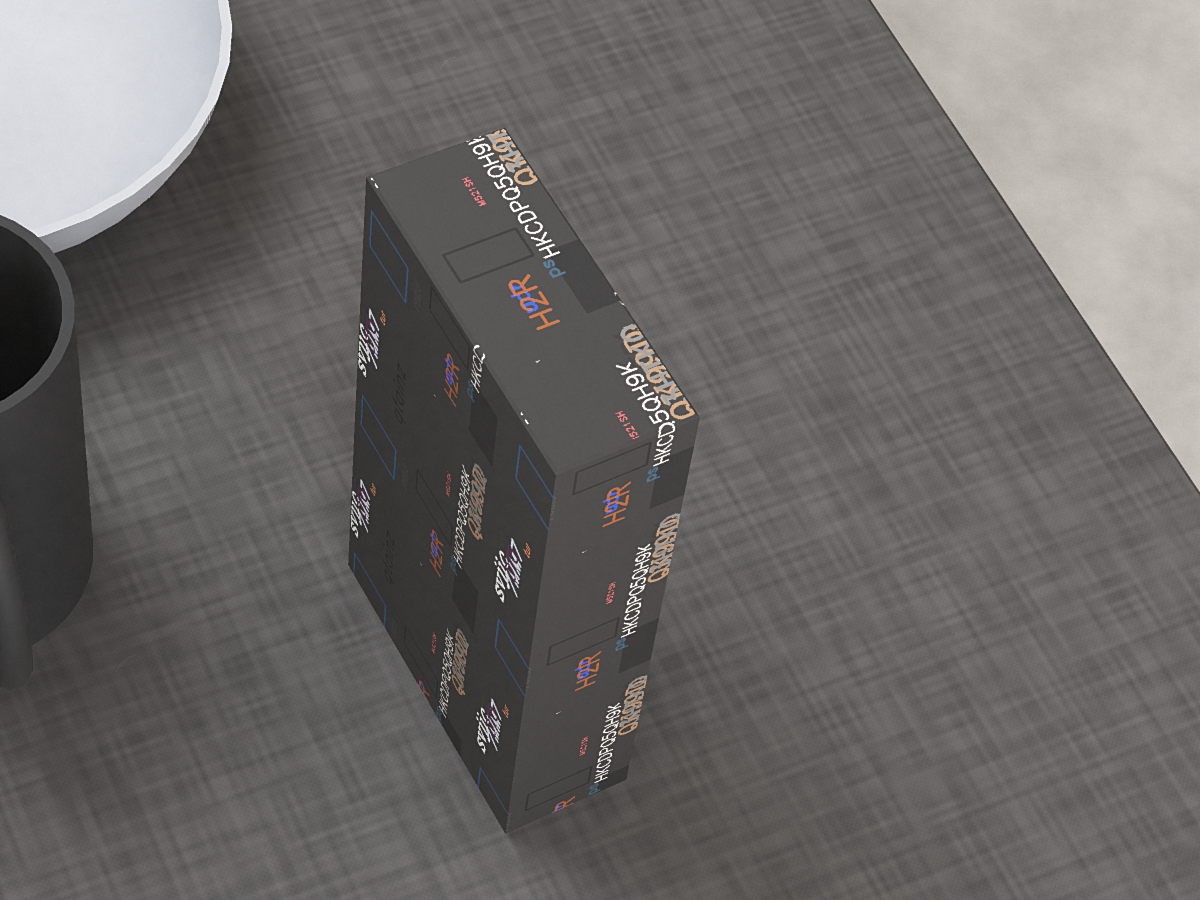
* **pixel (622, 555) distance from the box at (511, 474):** 0.037m
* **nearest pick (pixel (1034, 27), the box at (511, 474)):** The box at (511, 474)
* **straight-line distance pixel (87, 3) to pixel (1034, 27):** 1.150m
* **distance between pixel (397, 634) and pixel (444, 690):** 0.029m
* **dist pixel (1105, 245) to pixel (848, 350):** 1.022m
